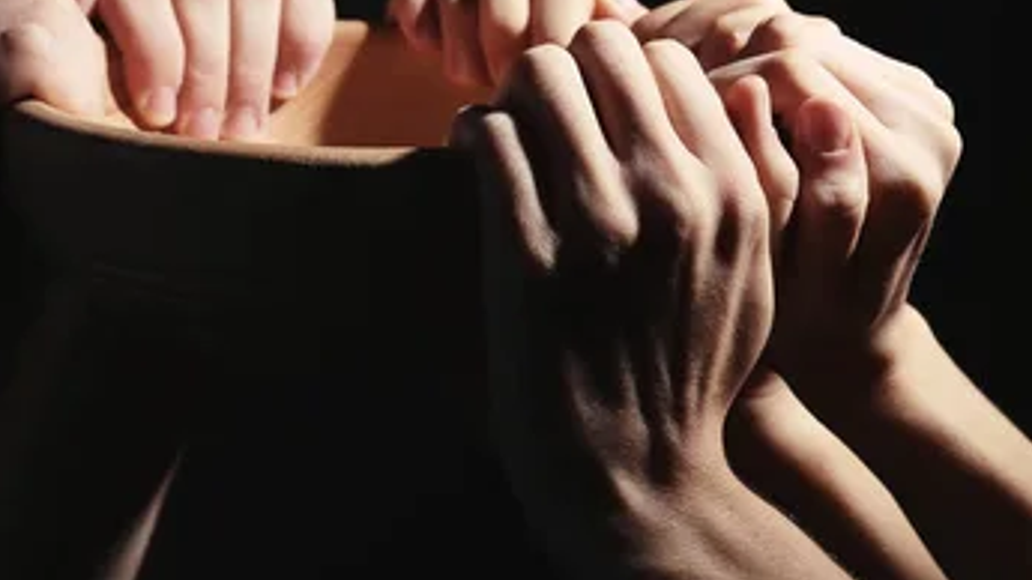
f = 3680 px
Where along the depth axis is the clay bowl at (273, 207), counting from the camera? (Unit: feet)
I'd estimate 5.0 ft.

